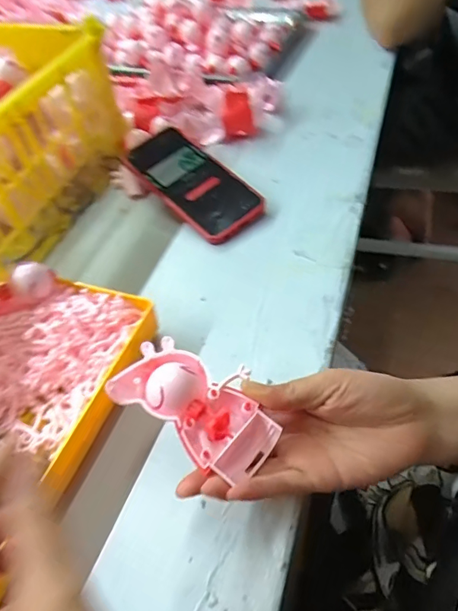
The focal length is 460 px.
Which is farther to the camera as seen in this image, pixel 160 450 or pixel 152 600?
pixel 160 450

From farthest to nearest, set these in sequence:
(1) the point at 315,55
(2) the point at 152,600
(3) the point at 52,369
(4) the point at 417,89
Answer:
(4) the point at 417,89
(1) the point at 315,55
(3) the point at 52,369
(2) the point at 152,600

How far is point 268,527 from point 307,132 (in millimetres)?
464

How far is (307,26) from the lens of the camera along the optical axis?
30.54 inches

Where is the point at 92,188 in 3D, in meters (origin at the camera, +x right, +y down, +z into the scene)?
(-0.160, -0.137, 0.541)

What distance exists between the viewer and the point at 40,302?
1.247ft

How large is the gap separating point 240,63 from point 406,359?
35.80 inches

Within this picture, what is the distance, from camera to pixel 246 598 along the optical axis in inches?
10.76

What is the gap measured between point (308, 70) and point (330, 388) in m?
0.548

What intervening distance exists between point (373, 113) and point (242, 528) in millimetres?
527

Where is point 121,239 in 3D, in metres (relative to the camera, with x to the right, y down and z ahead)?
(-0.121, -0.074, 0.525)

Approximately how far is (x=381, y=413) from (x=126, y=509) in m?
0.173

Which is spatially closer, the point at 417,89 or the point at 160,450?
the point at 160,450

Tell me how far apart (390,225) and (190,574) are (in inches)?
46.47

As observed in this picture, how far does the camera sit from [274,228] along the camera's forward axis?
1.558 feet

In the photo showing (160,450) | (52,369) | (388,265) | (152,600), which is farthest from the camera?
(388,265)

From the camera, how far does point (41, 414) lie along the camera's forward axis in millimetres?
348

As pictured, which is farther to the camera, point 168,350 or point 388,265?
point 388,265

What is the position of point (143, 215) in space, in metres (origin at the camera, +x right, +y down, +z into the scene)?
(-0.094, -0.099, 0.510)

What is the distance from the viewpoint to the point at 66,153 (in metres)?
0.508

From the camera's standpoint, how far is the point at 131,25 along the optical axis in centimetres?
73.8

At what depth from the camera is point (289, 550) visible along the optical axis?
0.943 ft

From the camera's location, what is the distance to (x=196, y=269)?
44.6 cm
